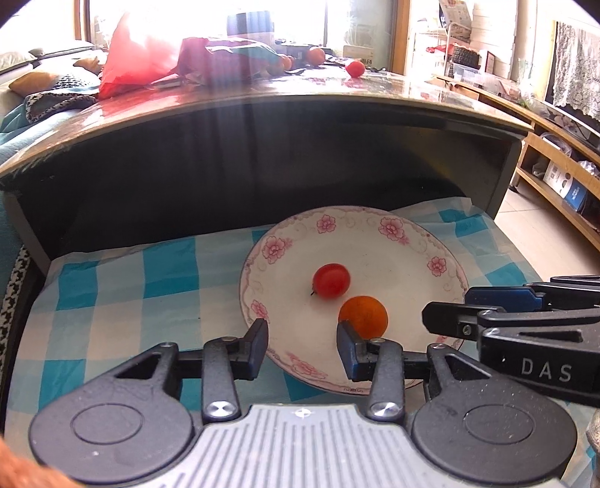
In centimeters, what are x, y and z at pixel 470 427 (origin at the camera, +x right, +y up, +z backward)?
(3.9, -4.1, -4.5)

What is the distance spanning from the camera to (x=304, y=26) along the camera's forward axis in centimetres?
195.4

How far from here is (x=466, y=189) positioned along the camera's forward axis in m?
0.326

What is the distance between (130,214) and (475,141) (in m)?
0.386

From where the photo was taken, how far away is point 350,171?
0.266 m

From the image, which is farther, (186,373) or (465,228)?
(465,228)

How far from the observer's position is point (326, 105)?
20.8cm

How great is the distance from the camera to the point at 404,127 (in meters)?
0.241

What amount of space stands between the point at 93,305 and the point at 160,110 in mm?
188

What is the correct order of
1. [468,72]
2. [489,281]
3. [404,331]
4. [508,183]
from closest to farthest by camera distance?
[404,331] < [489,281] < [508,183] < [468,72]

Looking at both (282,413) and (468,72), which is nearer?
(282,413)

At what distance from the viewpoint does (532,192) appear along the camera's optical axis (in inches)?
39.76

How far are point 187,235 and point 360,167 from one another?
18.7 cm

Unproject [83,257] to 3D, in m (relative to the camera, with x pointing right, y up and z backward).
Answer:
(-0.239, -0.011, -0.242)

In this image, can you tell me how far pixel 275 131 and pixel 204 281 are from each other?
144 mm

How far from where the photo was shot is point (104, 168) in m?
0.194

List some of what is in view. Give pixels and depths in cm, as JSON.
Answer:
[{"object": "small orange", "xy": [364, 316], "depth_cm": 17.8}, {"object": "red tomato", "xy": [332, 281], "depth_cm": 21.5}]

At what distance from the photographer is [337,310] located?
8.51 inches
